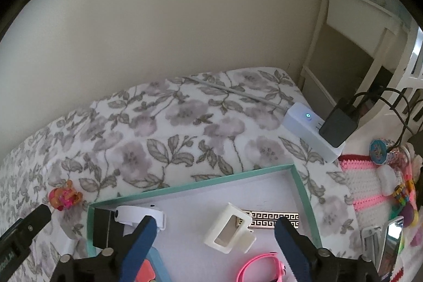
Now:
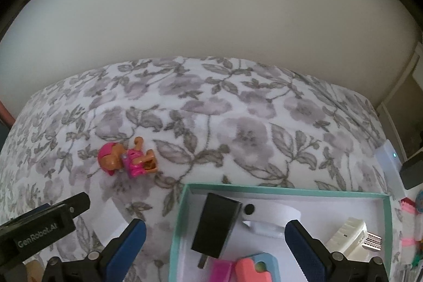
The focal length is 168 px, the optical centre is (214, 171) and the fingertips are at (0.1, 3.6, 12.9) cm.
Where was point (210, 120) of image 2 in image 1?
[106, 153]
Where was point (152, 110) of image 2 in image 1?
[75, 157]
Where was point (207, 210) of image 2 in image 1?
[95, 219]
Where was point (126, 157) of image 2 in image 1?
[61, 196]
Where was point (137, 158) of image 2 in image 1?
[67, 195]
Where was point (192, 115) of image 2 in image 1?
[95, 154]
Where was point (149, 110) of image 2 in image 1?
[73, 157]
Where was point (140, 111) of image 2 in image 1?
[68, 160]
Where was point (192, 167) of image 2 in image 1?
[99, 192]
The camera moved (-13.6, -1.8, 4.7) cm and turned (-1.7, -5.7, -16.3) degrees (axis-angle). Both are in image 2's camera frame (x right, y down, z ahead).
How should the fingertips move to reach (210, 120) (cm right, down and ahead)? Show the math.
Match in image 1: (106, 153)
Lens distortion: too large to triangulate
Depth by eye ~ 20.5 cm
Right of the camera ~ -0.4 cm
Down from the camera ~ -6.4 cm
From the fingertips = (right, down, depth) - fingertips = (-0.4, -6.4, 20.5) - (0.1, 3.6, 12.9) = (-0.5, -10.0, 7.6) cm
Would the fingertips close on that exact spot? no
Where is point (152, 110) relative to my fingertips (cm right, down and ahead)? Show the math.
Match in image 1: (75, 157)
Lens distortion: too large to triangulate
Depth by eye ~ 21.0 cm
Right of the camera ~ -8.5 cm
Down from the camera ~ -8.3 cm
From the fingertips = (right, down, depth) - fingertips = (-8.5, -8.3, 21.0) - (0.1, 3.6, 12.9) = (-8.6, -11.9, 8.1) cm
Would the fingertips close on that exact spot? no
